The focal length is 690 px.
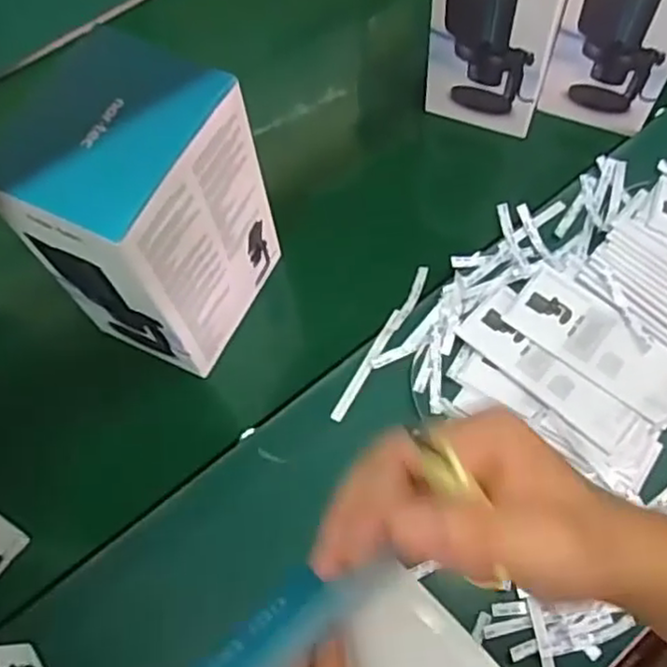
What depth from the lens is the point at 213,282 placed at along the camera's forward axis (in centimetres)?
58.7

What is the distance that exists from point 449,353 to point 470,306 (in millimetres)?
53

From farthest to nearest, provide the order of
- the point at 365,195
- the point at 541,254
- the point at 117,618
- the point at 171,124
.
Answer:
the point at 365,195
the point at 541,254
the point at 117,618
the point at 171,124

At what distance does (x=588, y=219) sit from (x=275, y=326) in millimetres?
352

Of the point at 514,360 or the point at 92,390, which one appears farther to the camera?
the point at 92,390

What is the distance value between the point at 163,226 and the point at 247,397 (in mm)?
316

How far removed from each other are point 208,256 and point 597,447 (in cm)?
36.8

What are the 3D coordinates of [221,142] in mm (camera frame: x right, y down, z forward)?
(-77, -134, 511)

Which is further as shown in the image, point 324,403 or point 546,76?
point 546,76

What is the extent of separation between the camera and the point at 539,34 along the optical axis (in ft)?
2.069

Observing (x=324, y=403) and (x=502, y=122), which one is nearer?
(x=324, y=403)

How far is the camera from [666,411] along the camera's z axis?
0.593 m

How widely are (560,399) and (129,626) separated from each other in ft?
1.377

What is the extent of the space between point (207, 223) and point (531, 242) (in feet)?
1.074

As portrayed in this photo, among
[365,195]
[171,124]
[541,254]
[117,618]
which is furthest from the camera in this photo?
[365,195]

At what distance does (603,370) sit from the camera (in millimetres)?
617

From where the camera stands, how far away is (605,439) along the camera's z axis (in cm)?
59.1

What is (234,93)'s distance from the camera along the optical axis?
0.503 m

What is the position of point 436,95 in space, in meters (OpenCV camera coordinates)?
(0.112, -0.250, 0.739)

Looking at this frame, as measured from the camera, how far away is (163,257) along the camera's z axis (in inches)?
19.69

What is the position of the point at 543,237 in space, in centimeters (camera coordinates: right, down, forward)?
(21.4, -9.6, 68.6)

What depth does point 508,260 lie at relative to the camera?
673 mm

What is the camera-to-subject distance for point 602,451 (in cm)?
58.1
